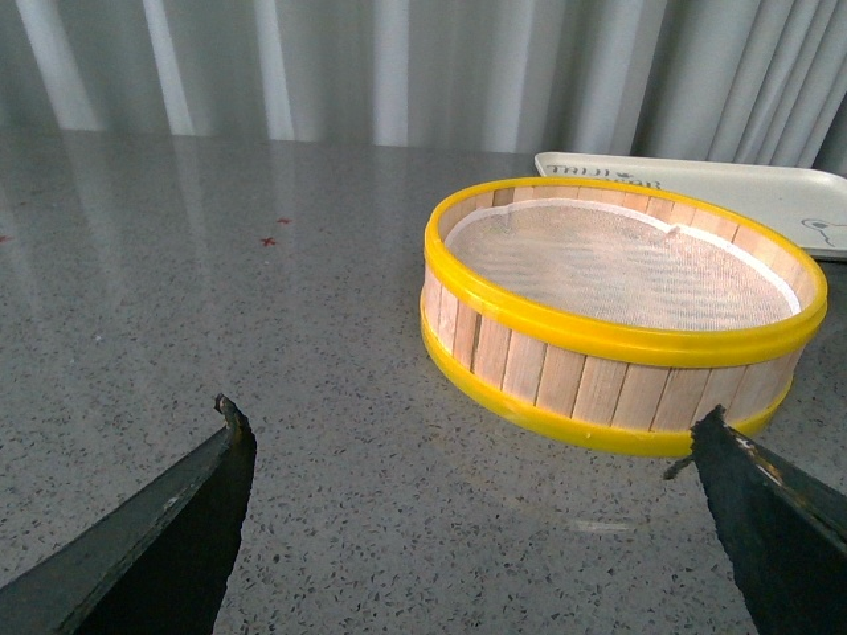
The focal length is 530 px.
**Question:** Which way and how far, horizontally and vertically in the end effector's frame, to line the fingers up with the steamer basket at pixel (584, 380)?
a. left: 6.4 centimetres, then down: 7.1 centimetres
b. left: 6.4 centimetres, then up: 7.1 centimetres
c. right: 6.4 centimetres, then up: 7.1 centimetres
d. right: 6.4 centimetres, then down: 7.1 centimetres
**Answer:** d

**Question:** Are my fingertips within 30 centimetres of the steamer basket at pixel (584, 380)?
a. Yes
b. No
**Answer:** a

